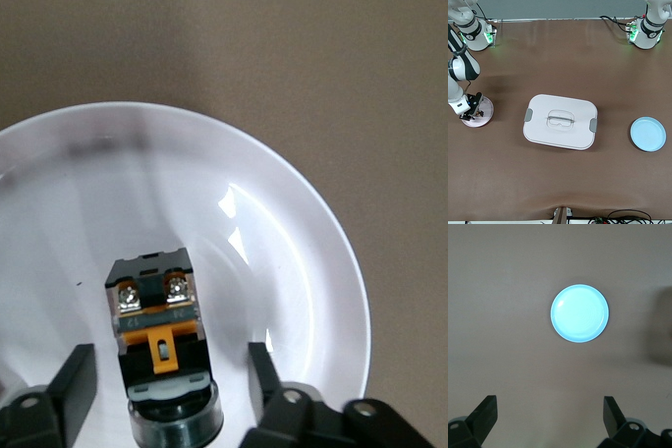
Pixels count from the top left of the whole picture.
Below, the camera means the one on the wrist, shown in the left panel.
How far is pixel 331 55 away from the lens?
15.8 cm

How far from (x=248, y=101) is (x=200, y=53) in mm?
27

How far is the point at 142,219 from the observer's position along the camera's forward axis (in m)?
0.149

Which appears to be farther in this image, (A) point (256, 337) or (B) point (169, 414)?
(A) point (256, 337)

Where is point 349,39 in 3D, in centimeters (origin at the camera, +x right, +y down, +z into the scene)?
(5.1, -7.6, 15.8)

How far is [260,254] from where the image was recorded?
15.4 cm

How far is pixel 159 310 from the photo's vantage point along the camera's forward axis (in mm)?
124

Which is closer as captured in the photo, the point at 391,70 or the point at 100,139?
the point at 100,139

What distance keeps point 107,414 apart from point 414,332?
139mm

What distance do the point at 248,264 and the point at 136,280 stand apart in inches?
1.94

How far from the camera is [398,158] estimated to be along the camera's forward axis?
0.167m

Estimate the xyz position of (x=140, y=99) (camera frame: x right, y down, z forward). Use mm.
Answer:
(-33, -50, 149)

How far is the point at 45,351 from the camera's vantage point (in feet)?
0.494

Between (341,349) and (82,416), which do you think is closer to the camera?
(82,416)

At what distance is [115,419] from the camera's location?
15.6 centimetres

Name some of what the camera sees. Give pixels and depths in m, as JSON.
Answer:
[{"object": "orange switch", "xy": [159, 337], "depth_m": 0.124}, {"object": "pale pink plate", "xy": [311, 210], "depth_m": 0.147}]

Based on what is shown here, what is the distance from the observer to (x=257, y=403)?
13.0cm

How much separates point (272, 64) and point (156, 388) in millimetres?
130
